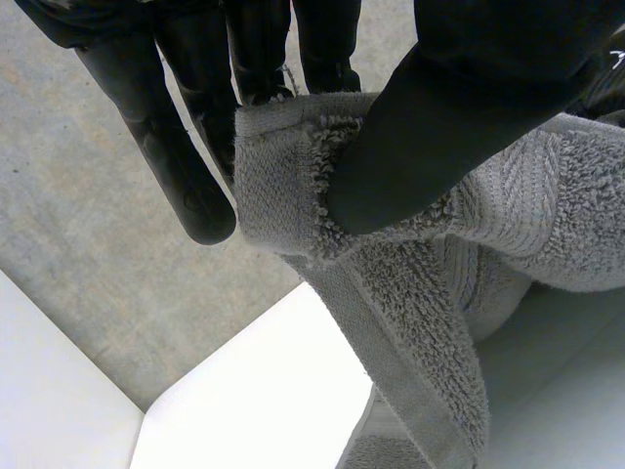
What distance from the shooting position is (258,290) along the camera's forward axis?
2.539 feet

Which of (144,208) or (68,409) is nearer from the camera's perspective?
(68,409)

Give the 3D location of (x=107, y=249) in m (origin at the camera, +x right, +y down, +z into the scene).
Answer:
(-0.373, 0.022, 0.692)

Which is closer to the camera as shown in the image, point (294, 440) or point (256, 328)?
point (294, 440)

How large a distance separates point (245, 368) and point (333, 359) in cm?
19.4

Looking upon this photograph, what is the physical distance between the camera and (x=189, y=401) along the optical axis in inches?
25.09

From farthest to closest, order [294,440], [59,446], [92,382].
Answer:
[92,382]
[59,446]
[294,440]

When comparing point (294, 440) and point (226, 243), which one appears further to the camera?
point (226, 243)

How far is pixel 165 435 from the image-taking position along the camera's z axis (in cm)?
58.7

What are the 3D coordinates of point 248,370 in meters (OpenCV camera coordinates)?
(-0.101, 0.207, 0.596)

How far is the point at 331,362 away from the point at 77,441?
1.248ft

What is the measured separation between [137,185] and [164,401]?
40.1 centimetres

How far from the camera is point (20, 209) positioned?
647 mm

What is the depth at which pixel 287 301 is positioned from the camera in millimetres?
750

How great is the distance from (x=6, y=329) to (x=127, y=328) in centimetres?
19.2

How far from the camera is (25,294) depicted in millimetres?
662

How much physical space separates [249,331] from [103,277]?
28.6cm

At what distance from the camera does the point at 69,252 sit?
0.676 metres

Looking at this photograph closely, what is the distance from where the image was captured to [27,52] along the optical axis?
623mm

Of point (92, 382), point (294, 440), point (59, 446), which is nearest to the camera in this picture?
point (294, 440)

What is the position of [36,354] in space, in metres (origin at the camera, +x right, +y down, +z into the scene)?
(-0.423, 0.178, 0.581)

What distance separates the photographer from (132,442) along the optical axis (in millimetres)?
630

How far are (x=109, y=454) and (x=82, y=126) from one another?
0.533m
